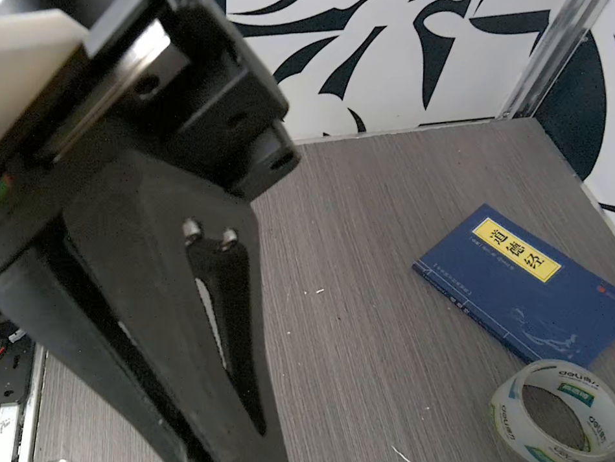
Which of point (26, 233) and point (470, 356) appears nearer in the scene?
point (26, 233)

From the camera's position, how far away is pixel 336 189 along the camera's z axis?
25.74 inches

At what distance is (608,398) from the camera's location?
0.472 metres

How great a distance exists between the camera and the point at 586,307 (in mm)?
567

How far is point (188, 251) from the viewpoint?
0.102m

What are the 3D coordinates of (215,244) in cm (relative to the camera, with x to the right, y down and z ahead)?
(-2.5, 0.3, 11.3)

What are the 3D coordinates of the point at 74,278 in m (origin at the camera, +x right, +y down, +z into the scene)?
(-0.053, 0.010, 0.090)

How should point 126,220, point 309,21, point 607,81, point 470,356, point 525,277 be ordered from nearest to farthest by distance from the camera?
point 126,220
point 470,356
point 525,277
point 309,21
point 607,81

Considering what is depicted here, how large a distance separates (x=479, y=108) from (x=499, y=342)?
426 millimetres

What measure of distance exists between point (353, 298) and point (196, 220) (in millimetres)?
460

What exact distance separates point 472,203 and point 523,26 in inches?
10.11

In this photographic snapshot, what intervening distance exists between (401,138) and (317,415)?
43.0 cm

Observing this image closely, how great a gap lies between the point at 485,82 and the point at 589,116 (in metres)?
0.143

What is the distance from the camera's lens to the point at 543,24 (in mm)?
754

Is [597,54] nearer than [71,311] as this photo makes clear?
No

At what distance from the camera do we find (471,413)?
49.0 centimetres

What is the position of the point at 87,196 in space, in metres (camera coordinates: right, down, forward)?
(-0.046, -0.007, 0.083)

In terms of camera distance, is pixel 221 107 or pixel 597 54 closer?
pixel 221 107

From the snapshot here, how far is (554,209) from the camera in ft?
2.237

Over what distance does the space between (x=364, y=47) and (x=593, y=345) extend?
1.467 feet

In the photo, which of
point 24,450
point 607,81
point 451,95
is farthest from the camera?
point 451,95

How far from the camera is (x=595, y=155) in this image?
736 millimetres

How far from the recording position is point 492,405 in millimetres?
491
